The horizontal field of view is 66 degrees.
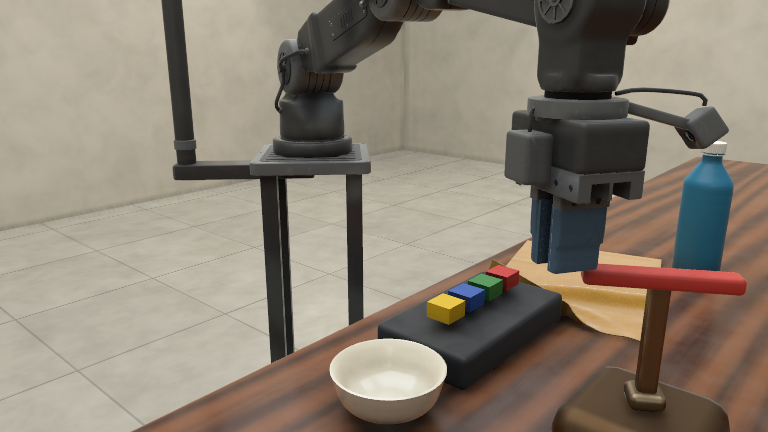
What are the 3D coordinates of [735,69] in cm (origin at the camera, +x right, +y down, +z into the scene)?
(247.4, -103.1, 419.7)

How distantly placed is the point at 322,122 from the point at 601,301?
49.9 centimetres

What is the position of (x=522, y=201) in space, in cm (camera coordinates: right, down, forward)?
(99.2, -10.4, 427.3)

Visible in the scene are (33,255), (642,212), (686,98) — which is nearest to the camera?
(642,212)

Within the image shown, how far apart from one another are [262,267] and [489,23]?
136.77 inches

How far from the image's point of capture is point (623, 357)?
2.185 feet

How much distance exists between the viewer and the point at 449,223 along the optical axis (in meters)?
3.751

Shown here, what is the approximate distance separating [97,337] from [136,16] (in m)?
2.522

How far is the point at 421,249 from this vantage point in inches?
129.03

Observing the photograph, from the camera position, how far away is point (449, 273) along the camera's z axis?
9.629ft

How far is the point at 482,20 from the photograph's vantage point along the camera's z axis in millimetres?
5425

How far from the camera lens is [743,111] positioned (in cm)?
421.9

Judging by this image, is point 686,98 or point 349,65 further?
point 686,98

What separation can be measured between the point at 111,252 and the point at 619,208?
279.7 centimetres

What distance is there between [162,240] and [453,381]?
10.266 ft

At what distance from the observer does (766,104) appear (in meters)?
4.119

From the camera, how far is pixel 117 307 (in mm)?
2558

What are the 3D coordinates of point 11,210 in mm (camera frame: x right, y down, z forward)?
(-2265, -33, 3625)

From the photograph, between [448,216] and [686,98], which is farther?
[686,98]

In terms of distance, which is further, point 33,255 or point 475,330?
point 33,255

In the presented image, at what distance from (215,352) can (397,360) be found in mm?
1733

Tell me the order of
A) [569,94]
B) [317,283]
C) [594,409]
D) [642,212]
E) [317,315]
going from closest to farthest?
1. [569,94]
2. [594,409]
3. [642,212]
4. [317,315]
5. [317,283]

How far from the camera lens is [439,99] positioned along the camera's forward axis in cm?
592.1
